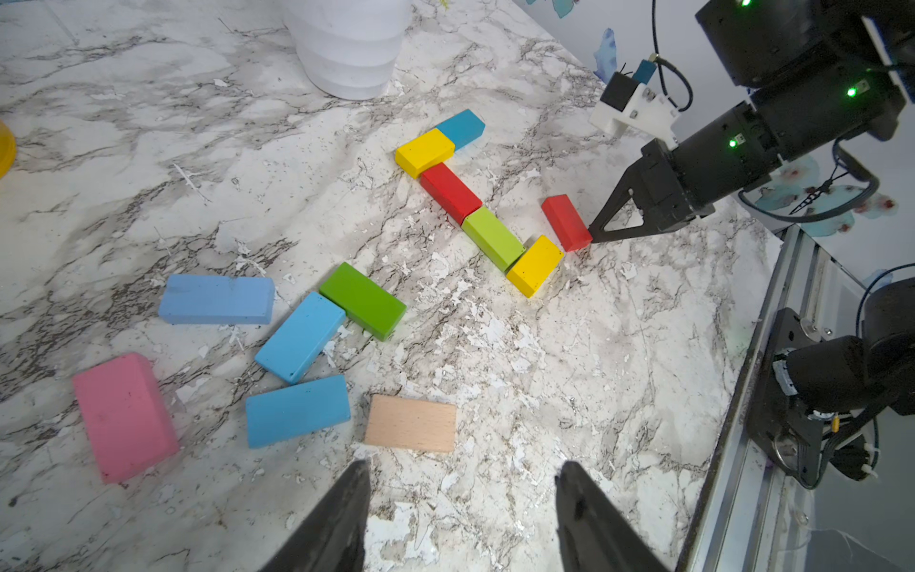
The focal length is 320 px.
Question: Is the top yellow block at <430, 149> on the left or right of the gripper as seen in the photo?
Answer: Left.

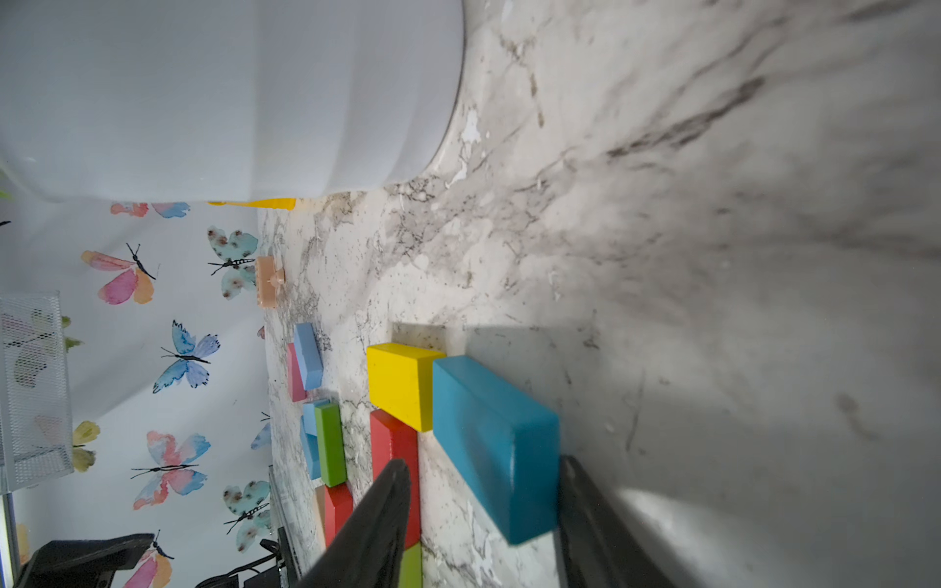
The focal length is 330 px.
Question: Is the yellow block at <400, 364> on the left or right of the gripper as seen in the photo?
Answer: Left.

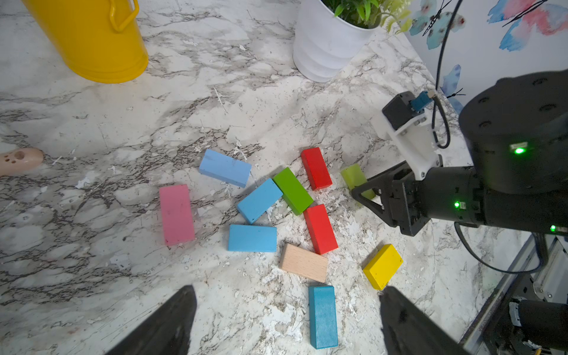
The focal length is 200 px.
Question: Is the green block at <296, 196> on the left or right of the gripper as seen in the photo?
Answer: Right.

